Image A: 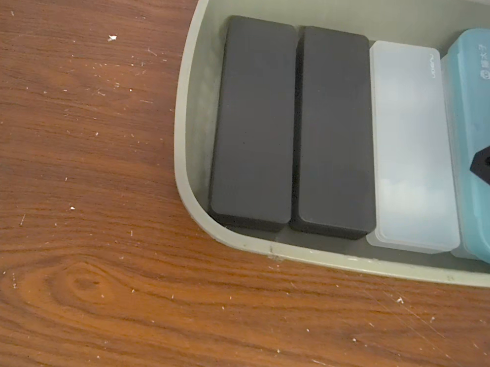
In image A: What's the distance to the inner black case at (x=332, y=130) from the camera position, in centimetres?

The z-distance from the camera to the inner black case at (x=332, y=130) is 30.1 centimeters.

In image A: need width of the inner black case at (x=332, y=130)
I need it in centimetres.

The inner black case at (x=332, y=130) is approximately 6.9 centimeters in width.

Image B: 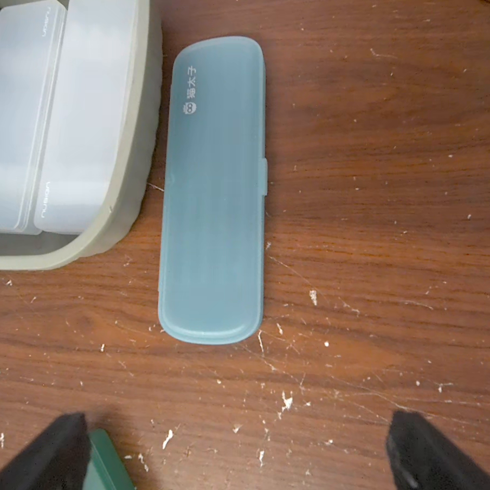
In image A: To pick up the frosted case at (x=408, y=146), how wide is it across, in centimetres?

A grasp on the frosted case at (x=408, y=146) requires a jaw opening of about 7.1 centimeters.

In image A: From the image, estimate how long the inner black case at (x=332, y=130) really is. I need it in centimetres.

End to end, the inner black case at (x=332, y=130) spans about 19.5 centimeters.

